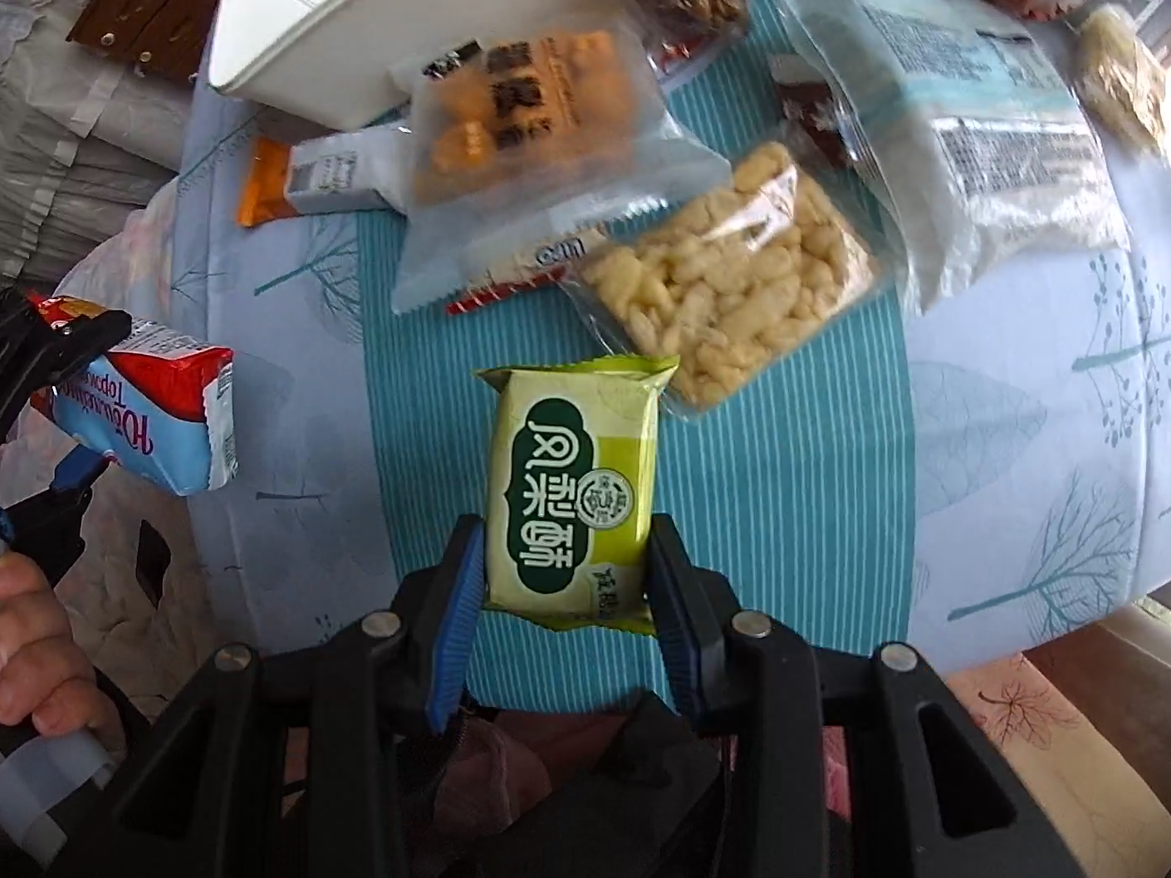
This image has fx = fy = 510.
Q1. Pushing the striped cloth at [771, 472] from its right side in the image, would it travel toward the edge or the middle of the photo?
A1. the middle

Q2. Suppose a haze effect is added that grows stronger toward the top of the picture; which of the orange-ended bar or the small green pastry packet at [575, 488] looks hazier?
A2. the orange-ended bar

Q3. If the picture were rotated 270 degrees clockwise, would the small green pastry packet at [575, 488] appear below or above the orange-ended bar?
A3. above

Q4. With columns numbered from the right edge, is the column shift that would bring the striped cloth at [771, 472] to the centre positive or negative?
A4. positive

Q5. Moving straight at a fixed speed, which of the orange-ended bar or the small green pastry packet at [575, 488] would take the camera more seconds to touch?
A5. the orange-ended bar

Q6. If an object sitting exactly at the photo's centre swapped places with the orange-ended bar, which way would that object move, left or right?
A6. left

